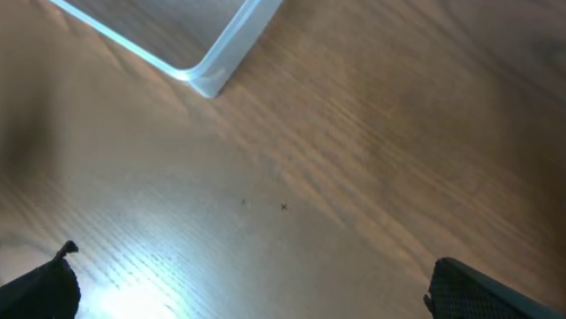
### what depth is the spot at pixel [260, 287] at
Options: 0.339 meters | 0.524 meters | 0.808 meters
0.339 meters

### Which of these is closer to the viewer: the spot at pixel [299, 271] or the spot at pixel [25, 318]?
Options: the spot at pixel [25, 318] | the spot at pixel [299, 271]
the spot at pixel [25, 318]

### In this image, is the spot at pixel [404, 134] over 0.7 meters away from the camera?
Options: No | Yes
No

### i need the depth for the spot at pixel [338, 238]
Options: 0.345 meters | 0.750 meters | 1.631 meters
0.345 meters

### Where along the depth axis is the spot at pixel [368, 140], counting from the camera?
Options: 0.179 meters | 0.708 meters | 0.356 meters
0.356 meters

### Camera-to-spot at pixel [527, 169] range?
Options: 0.353 meters | 0.528 meters
0.353 meters

